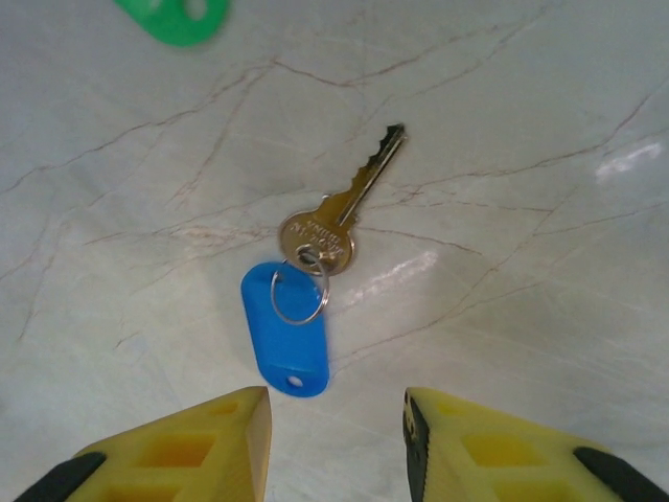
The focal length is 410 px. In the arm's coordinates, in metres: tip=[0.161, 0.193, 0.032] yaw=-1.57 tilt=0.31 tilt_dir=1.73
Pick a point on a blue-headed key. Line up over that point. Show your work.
Blue-headed key: at (284, 326)
Where the gripper would land: (360, 344)
Offset right in the picture ≈ -0.020 m
Offset up in the picture ≈ 0.004 m
Picture right, in the arm's axes = (cos(yaw), sin(yaw)) = (cos(-1.57), sin(-1.57)) = (0.001, -1.000)
Picture up, in the arm's axes = (-sin(yaw), cos(yaw)) = (1.000, 0.001)
Move = offset right × picture right + offset up × picture up = -0.020 × (0.001, -1.000) + 0.004 × (1.000, 0.001) = (0.004, 0.020) m
New position = tip + move = (0.161, 0.193) + (0.004, 0.020) = (0.165, 0.213) m
Length of the move = √(0.004² + 0.020²) = 0.02040 m
Already lined up (within 0.02 m)? 0.02040 ≥ 0.02, so no
